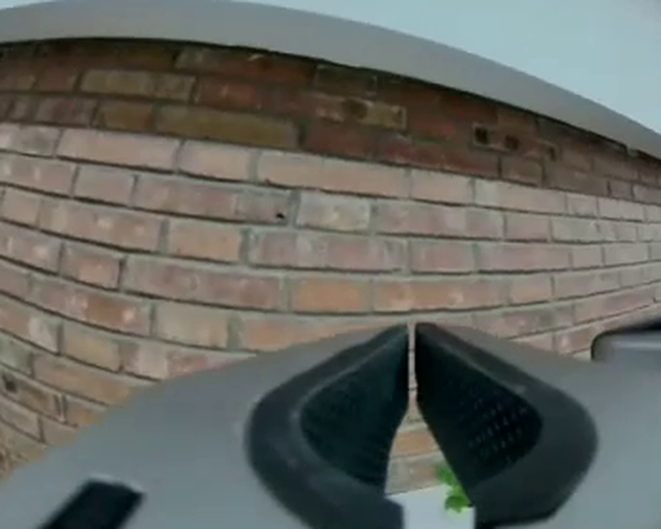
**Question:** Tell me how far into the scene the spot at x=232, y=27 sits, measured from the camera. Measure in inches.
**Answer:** 12.2 inches

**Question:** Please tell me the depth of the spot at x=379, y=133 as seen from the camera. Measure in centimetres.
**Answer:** 41.8 centimetres

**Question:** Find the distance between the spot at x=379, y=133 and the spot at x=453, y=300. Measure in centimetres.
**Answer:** 29.5 centimetres

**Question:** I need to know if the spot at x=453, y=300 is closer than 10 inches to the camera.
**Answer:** No

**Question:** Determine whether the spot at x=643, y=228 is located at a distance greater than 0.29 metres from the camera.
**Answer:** Yes

